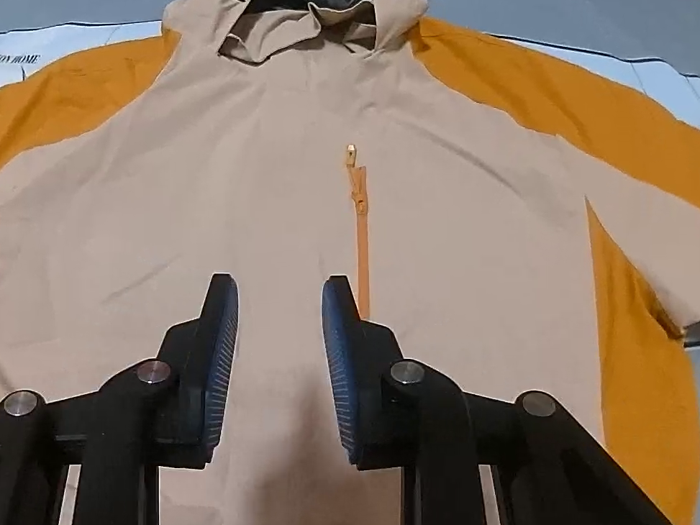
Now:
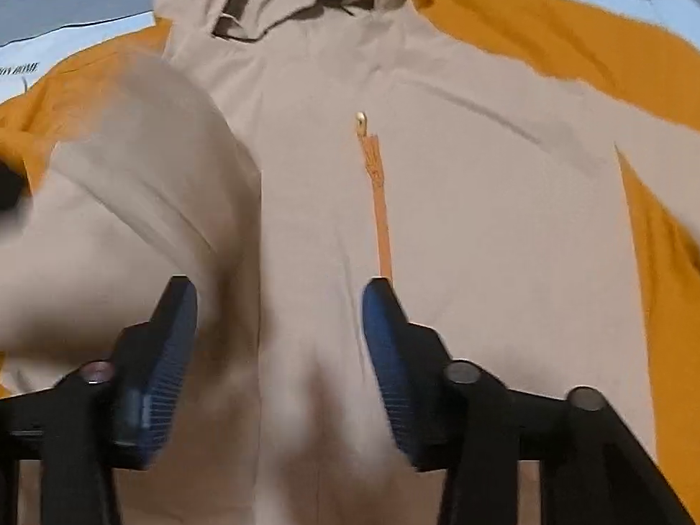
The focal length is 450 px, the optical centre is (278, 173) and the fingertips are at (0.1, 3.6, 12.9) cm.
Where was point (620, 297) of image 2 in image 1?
[580, 335]
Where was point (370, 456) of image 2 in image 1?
[334, 457]
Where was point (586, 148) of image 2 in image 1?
[558, 199]
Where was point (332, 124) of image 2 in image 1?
[323, 152]
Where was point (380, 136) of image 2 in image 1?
[367, 168]
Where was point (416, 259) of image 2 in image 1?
[393, 282]
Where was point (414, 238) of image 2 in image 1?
[392, 264]
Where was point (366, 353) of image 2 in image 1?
[325, 352]
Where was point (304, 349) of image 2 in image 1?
[279, 355]
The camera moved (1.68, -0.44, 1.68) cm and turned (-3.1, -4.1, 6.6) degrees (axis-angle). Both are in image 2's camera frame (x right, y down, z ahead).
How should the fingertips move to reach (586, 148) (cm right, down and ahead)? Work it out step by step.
Match in image 1: (558, 199)
Lens distortion: too large to triangulate
Estimated depth ≈ 25.4 cm
Right of the camera ≈ 21.0 cm
Down from the camera ≈ -1.7 cm
From the fingertips = (right, down, depth) − fingertips = (21.0, -1.7, 25.4) − (0.1, 3.6, 12.9) = (20.9, -5.3, 12.5) cm
Would closing now pinch that exact spot? no
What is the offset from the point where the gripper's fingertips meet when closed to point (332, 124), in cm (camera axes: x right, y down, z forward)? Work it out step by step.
Match in image 1: (323, 152)
Lens distortion: small
Without the rotation = (323, 152) rotated by (3.1, 4.1, -6.6) degrees = (352, 120)
Shift in x = 352 − 332 = 20 px
Pixels from centre = 352 − 278 = 74 px
Depth = (focal length × move right − pixels from centre × move ahead) / shift = (450 × 1.68 − 74 × 1.68) / 20 = (756 − 124.32) / 20 = 631.68 / 20 = 31.6 cm
Right of the camera = (x − centre x) × depth / focal length = (332 − 278) × 31.6 / 450 = 3.8 cm
Down from the camera = (y − centre y) × depth / focal length = (124 − 173) × 31.6 / 450 = -3.4 cm
From the fingertips = (right, down, depth) − fingertips = (3.8, -3.4, 31.6) − (0.1, 3.6, 12.9) = (3.7, -7.0, 18.7) cm
Would closing now pinch that exact spot? no
